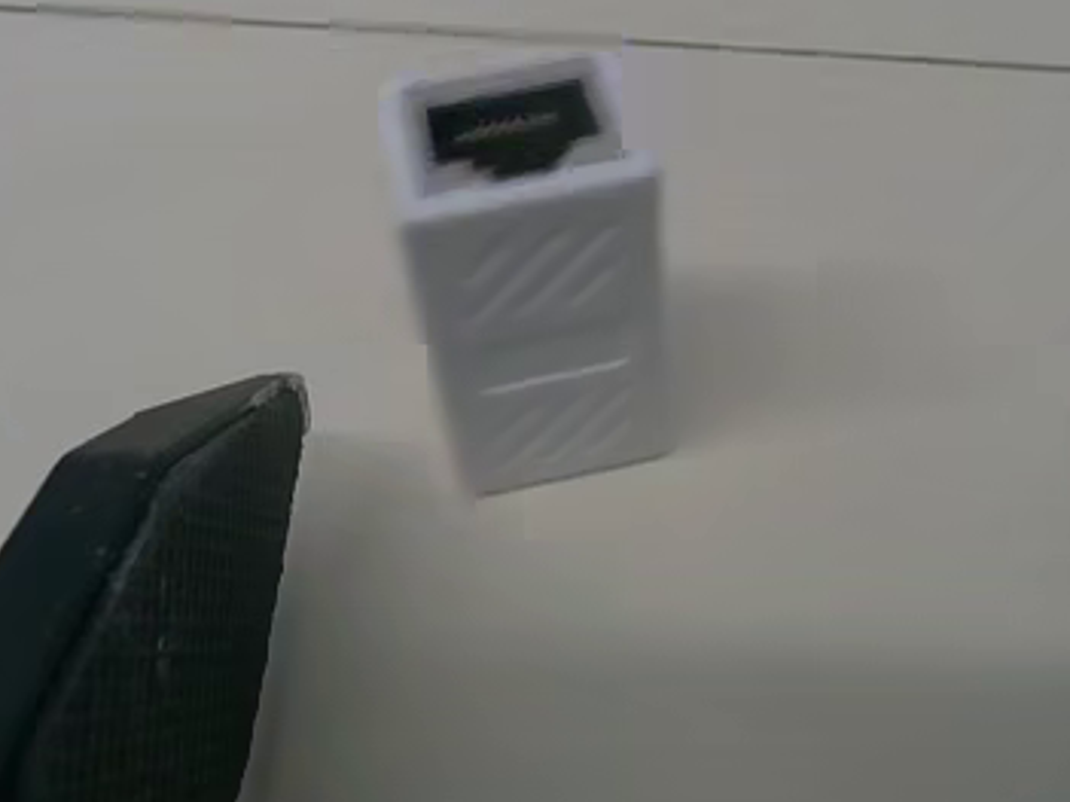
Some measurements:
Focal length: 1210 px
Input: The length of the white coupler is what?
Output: 39 millimetres
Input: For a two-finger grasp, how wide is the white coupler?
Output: 20 millimetres
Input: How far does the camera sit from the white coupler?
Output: 97 millimetres
